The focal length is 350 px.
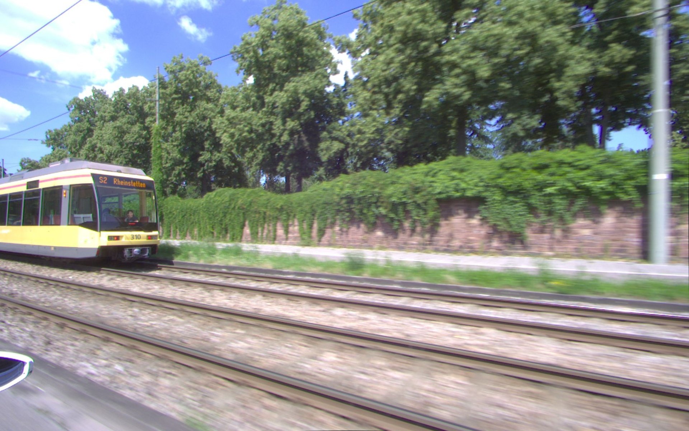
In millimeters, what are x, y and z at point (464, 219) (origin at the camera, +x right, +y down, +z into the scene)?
(4339, -86, 12754)

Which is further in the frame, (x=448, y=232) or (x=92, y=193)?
(x=92, y=193)

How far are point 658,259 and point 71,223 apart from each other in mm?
17207

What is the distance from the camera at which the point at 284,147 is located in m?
22.3

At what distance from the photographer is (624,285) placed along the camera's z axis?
259 inches

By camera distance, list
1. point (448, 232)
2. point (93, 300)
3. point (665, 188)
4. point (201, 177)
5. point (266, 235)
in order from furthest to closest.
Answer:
1. point (201, 177)
2. point (266, 235)
3. point (448, 232)
4. point (665, 188)
5. point (93, 300)

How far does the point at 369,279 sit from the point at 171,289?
460 cm

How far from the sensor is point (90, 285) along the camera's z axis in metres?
8.09

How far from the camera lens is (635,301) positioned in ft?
19.8

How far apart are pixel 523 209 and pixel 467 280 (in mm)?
5370

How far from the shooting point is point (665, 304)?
5824 millimetres

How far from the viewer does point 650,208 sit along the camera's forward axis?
10.1m

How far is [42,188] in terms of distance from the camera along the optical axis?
12576 mm

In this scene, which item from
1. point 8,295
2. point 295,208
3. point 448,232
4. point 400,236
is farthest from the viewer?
point 295,208

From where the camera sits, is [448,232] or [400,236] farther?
[400,236]

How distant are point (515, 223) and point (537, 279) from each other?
4.99 m

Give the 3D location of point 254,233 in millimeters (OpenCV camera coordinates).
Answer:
(-5112, 615, 19974)

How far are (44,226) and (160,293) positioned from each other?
790 cm

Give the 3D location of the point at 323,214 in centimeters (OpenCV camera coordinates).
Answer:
(-101, -37, 1674)

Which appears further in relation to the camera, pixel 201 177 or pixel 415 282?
pixel 201 177

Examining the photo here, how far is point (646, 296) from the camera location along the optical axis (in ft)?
20.3

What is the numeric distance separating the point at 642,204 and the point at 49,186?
18.9 m

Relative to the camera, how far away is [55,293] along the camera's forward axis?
7.88 metres
